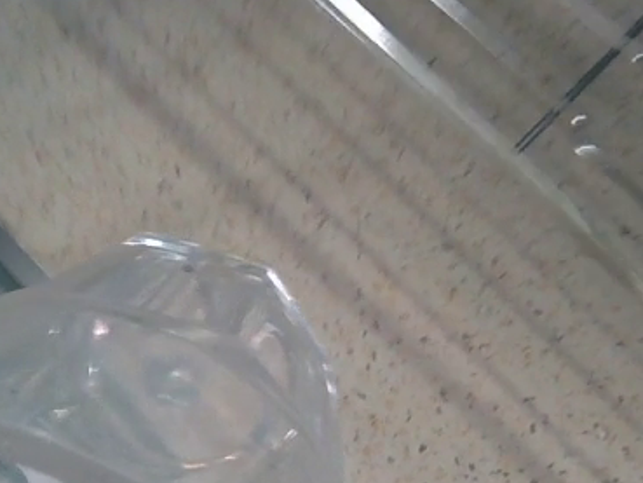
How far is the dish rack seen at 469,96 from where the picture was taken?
about 29 cm
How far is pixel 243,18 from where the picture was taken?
about 31 cm
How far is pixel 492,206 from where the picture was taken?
about 28 cm
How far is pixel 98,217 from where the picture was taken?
about 32 cm
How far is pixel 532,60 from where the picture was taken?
about 28 cm
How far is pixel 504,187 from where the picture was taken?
about 28 cm
